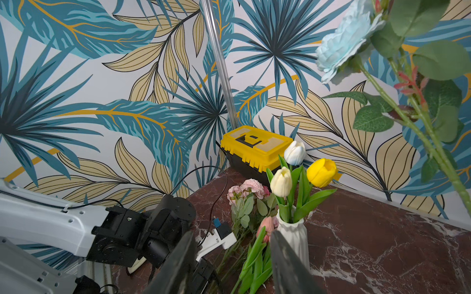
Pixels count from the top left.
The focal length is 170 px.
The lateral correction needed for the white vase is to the right.
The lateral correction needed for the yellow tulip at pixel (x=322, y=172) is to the right.
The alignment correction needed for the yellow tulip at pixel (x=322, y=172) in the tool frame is 12.8 cm to the right and 4.9 cm down.
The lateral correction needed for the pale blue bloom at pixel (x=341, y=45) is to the right.
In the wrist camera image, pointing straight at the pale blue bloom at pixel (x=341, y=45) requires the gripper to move up.
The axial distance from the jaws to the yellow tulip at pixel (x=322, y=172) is 13.2 cm.
